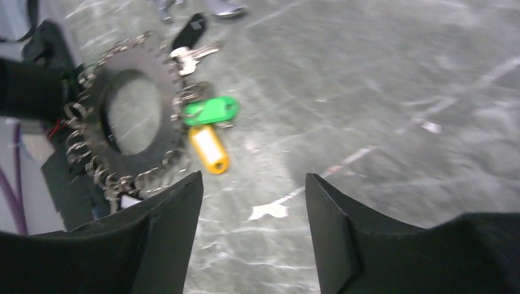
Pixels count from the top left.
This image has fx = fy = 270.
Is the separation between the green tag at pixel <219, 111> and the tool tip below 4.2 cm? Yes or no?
no
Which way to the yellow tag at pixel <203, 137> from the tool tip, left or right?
left
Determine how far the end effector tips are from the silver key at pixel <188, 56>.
16.2 cm
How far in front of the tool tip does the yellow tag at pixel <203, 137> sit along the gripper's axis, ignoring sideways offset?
7.6 cm
